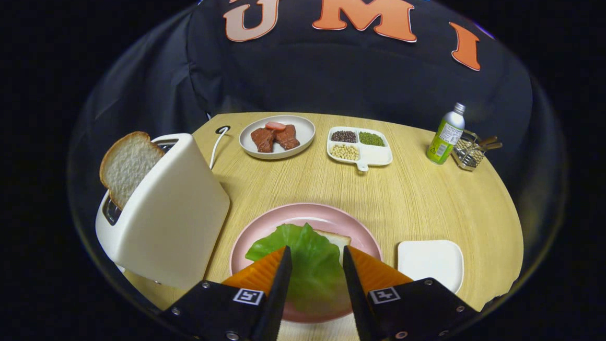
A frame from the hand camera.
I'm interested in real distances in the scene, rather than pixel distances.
1. Measure the spot at pixel 189,130 to the spot at pixel 385,139, straight line.
35.6 inches
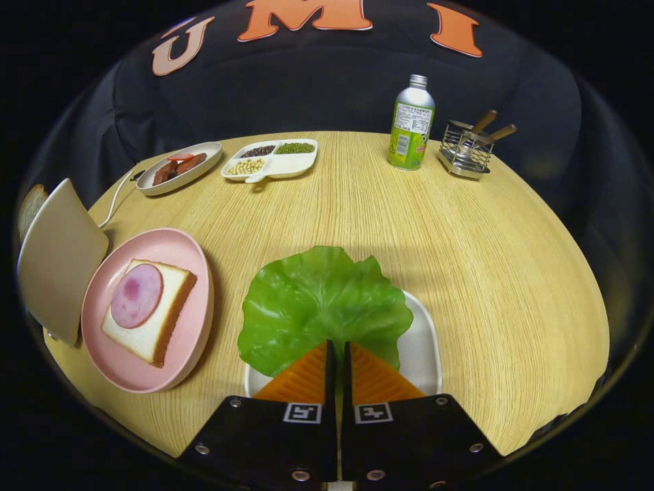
2. Measure the spot at pixel 248,355 to the spot at pixel 306,311, straight line.
2.2 inches
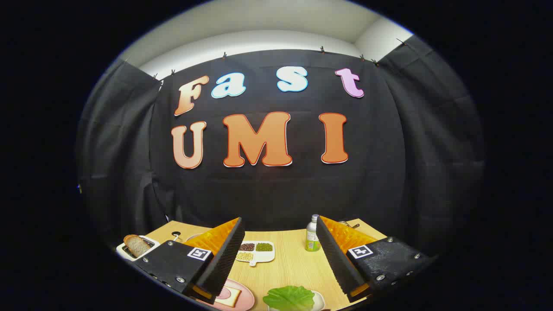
3. Measure the spot at pixel 263,141 to the spot at pixel 381,185, straight line.
29.2 inches
